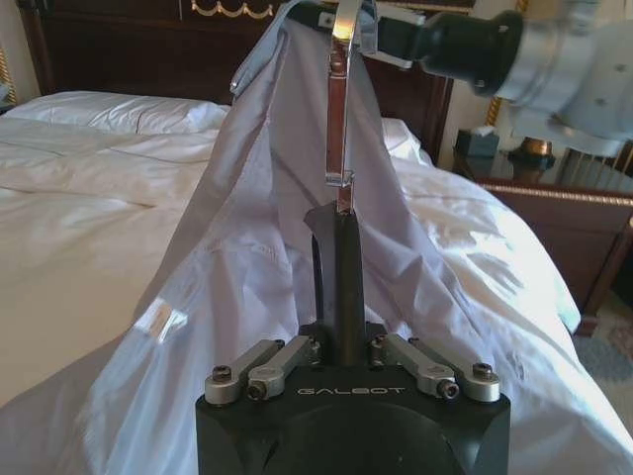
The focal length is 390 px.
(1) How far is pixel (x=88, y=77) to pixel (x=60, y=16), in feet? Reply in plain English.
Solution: About 0.8ft.
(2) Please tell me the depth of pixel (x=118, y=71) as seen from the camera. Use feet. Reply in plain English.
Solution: About 5.9ft from the camera.
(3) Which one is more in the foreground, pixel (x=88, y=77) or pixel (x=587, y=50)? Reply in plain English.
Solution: Looks like pixel (x=587, y=50).
